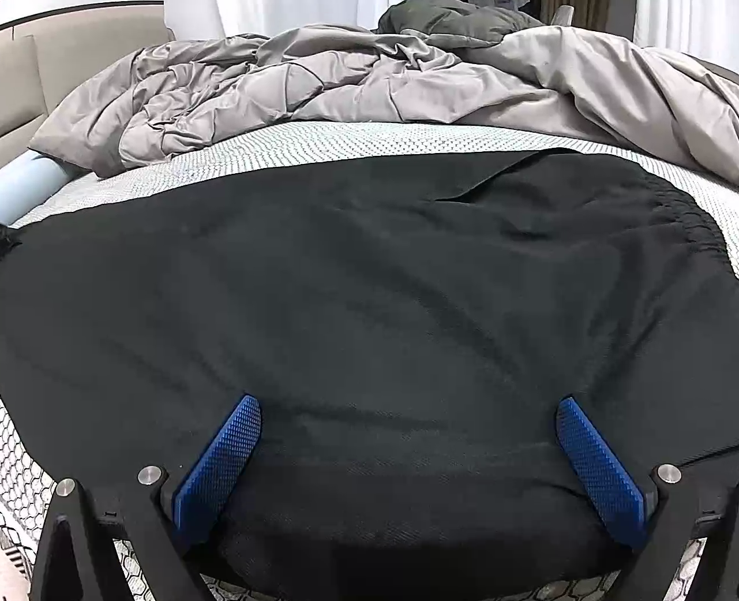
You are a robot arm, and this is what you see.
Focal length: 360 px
Which object has the greater depth, the gathered waistband @ (x=688, y=226) or pixel (x=352, y=462)?
Options: pixel (x=352, y=462) | the gathered waistband @ (x=688, y=226)
Answer: the gathered waistband @ (x=688, y=226)
Give me the depth of pixel (x=533, y=331).
Options: 27.3 centimeters | 13.1 centimeters
Answer: 13.1 centimeters
camera-to-pixel (x=274, y=21) minus camera-to-pixel (x=442, y=285)?
Options: 241.6 centimeters | 139.9 centimeters
Answer: 139.9 centimeters
